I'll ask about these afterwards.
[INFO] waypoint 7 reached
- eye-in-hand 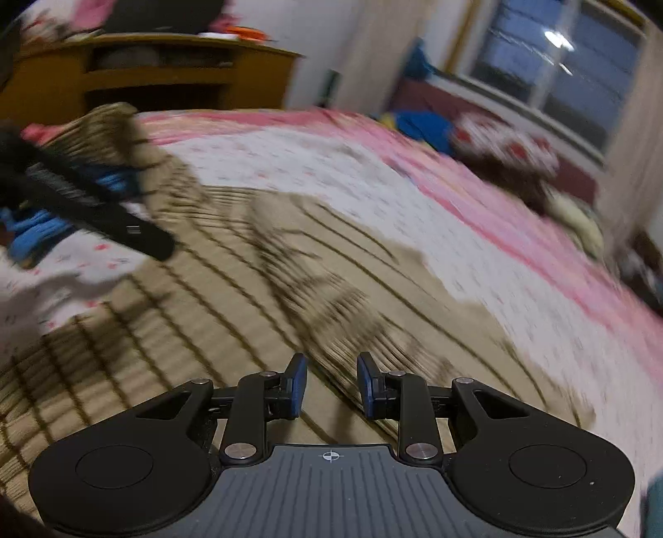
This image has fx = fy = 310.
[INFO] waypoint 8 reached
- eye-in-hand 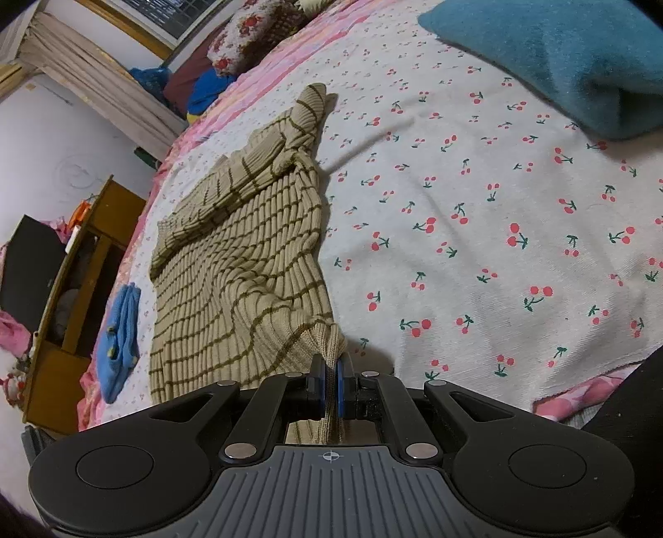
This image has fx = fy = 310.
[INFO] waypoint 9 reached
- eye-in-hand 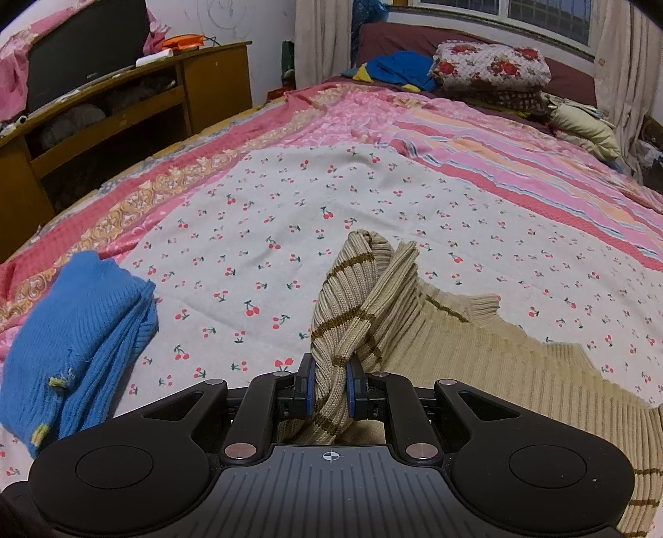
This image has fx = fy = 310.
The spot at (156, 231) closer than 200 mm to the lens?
No
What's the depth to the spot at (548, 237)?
358 mm
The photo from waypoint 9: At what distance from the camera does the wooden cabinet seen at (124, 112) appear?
727 mm
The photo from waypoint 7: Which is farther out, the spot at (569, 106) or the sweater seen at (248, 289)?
The spot at (569, 106)
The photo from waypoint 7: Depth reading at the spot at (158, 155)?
256 mm
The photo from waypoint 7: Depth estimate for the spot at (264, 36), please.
1120 mm
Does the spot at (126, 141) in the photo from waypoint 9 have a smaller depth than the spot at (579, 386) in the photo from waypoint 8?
No
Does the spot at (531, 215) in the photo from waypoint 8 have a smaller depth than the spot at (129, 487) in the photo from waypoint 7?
No
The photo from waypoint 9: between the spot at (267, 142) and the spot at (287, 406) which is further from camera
The spot at (267, 142)
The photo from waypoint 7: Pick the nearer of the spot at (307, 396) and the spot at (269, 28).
The spot at (307, 396)
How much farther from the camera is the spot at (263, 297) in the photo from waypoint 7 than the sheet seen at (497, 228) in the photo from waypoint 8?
40 mm
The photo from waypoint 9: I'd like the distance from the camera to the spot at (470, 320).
248 mm
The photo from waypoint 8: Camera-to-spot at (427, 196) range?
212 mm
